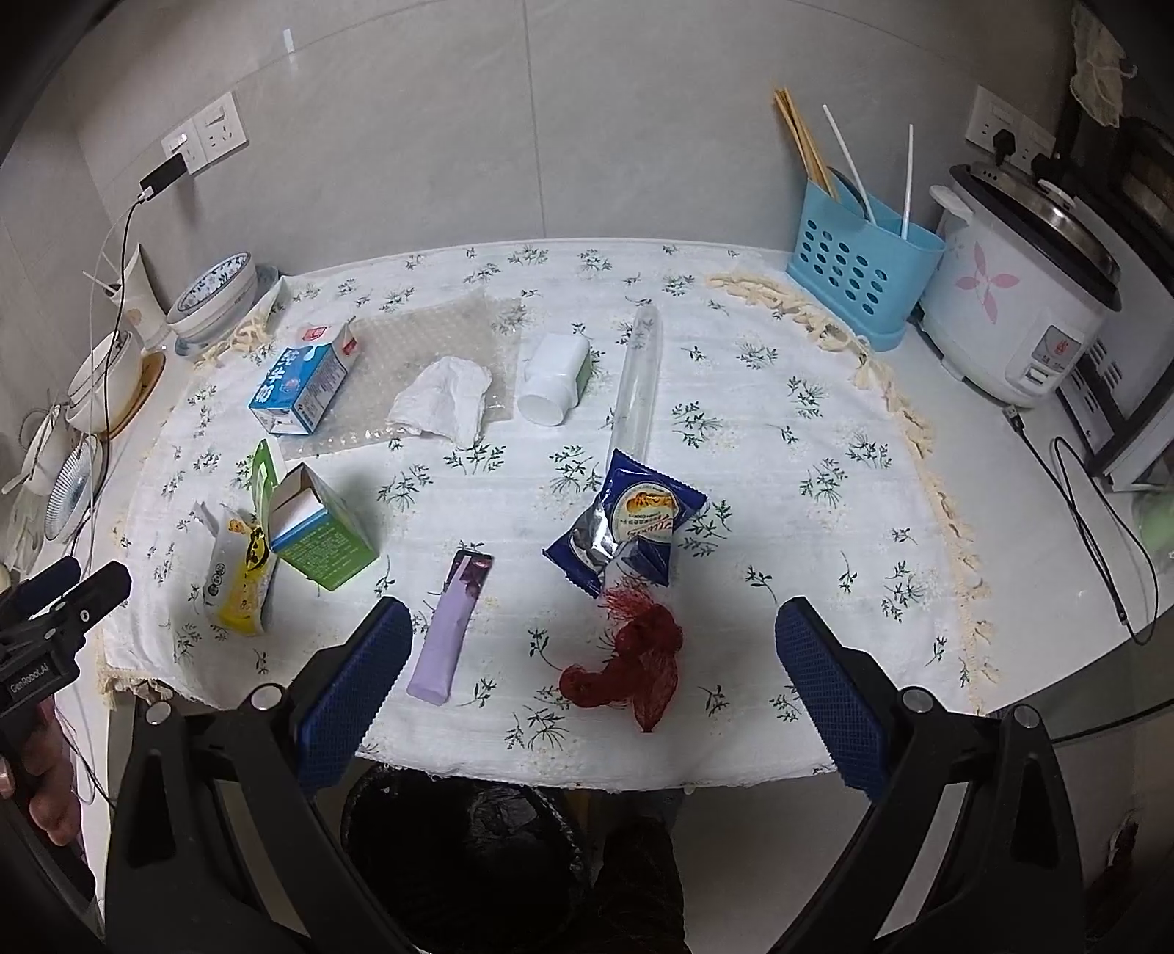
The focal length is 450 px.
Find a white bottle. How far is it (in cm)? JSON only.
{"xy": [555, 379], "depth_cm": 32.4}
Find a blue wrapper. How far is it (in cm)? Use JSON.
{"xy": [632, 522], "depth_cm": 27.7}
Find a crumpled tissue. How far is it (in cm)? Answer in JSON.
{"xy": [445, 397], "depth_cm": 33.0}
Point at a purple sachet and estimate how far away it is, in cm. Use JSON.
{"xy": [452, 632], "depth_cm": 26.0}
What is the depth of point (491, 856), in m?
0.484
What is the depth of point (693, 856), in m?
0.738
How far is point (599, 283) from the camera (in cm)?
45.1
